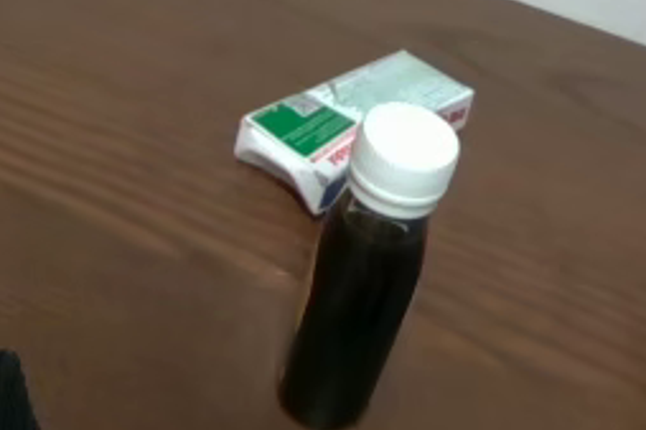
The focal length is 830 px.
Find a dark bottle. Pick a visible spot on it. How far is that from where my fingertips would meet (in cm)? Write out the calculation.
Where the fingertips would meet: at (395, 386), depth ~ 9.5 cm
Dark bottle: at (405, 151), depth ~ 23.1 cm
Forward = object depth - fingertip depth = 23.1 - 9.5 = 13.6 cm
Right of the fingertips ~ 0.2 cm
Down from the fingertips ~ -1.8 cm
Total distance = sqrt(forward**2 + right**2 + down**2) = sqrt(13.6**2 + 0.2**2 + (-1.8)**2) = 13.7 cm
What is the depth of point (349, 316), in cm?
24.9
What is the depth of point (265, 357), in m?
0.296
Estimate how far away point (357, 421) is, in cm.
28.4
